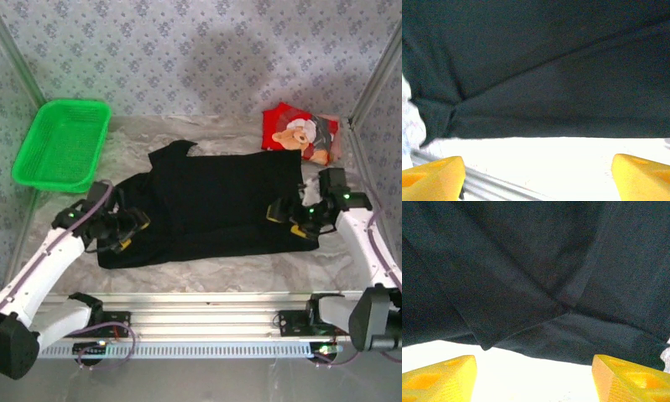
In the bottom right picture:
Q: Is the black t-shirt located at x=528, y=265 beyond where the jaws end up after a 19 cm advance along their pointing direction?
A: No.
